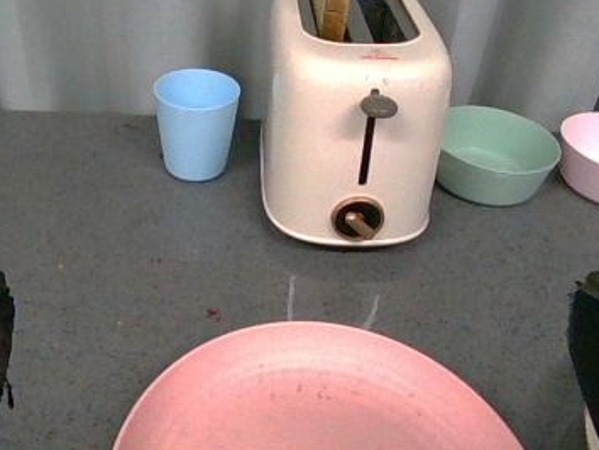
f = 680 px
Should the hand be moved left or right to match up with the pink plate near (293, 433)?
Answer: That's right.
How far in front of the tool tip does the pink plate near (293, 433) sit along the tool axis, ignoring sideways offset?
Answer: I'd say 190mm.
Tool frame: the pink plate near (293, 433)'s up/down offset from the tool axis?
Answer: Jog 278mm down.
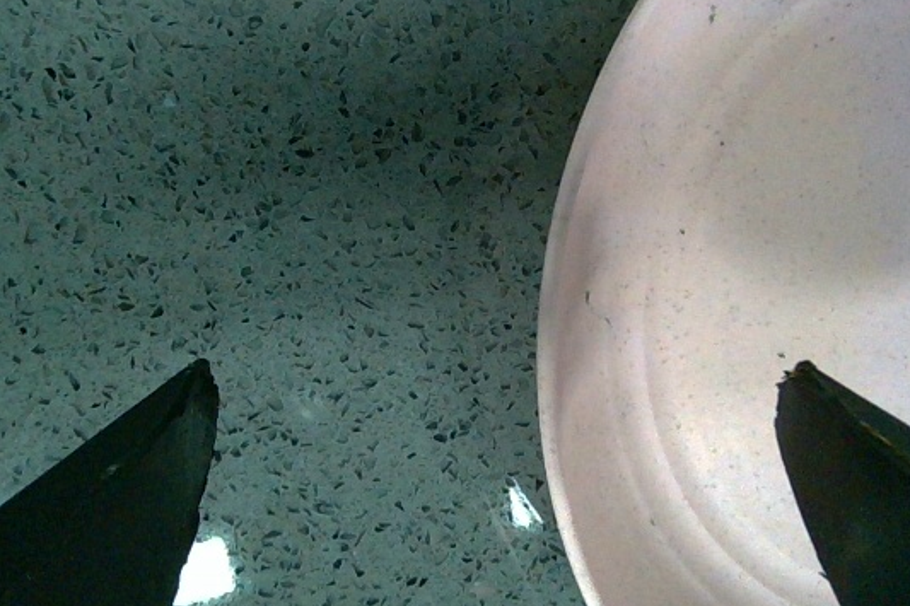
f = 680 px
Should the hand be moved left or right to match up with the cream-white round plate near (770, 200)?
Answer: That's right.
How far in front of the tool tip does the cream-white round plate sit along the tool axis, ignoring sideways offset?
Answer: I'd say 49mm.
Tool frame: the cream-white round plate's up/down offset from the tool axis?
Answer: Jog 7mm up.
